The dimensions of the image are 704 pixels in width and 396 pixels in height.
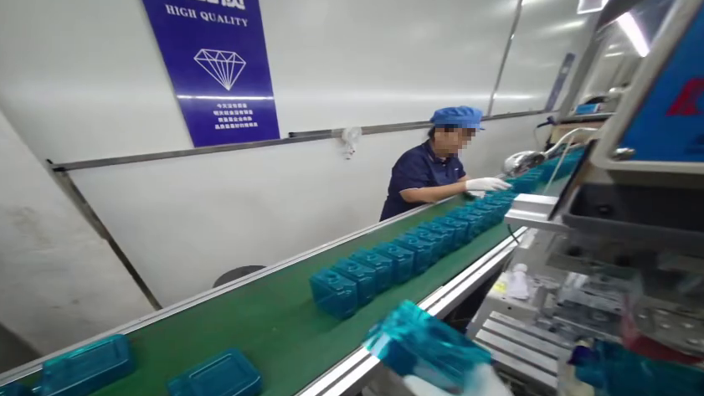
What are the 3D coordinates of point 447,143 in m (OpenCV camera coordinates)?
(0.441, -0.327, 1.448)

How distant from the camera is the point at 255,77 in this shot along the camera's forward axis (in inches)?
53.44

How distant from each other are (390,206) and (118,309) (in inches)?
63.17

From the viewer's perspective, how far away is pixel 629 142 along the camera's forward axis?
194 millimetres

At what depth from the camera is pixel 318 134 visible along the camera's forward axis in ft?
6.130

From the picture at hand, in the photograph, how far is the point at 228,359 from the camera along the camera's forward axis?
35.7cm

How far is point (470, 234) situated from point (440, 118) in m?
0.804

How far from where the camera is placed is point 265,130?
1.497 meters

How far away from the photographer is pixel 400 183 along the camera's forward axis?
58.44 inches

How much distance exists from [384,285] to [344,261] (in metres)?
0.132

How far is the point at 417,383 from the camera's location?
248mm

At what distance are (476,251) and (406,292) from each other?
1.181ft

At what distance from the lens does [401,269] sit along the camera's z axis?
64.1cm

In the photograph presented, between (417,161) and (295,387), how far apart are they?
52.21 inches

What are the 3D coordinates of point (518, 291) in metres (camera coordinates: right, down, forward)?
(0.348, 0.268, 0.582)

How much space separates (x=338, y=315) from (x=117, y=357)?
43.2 cm

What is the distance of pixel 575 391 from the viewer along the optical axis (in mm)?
303

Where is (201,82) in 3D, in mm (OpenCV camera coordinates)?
(-670, -666, 1192)
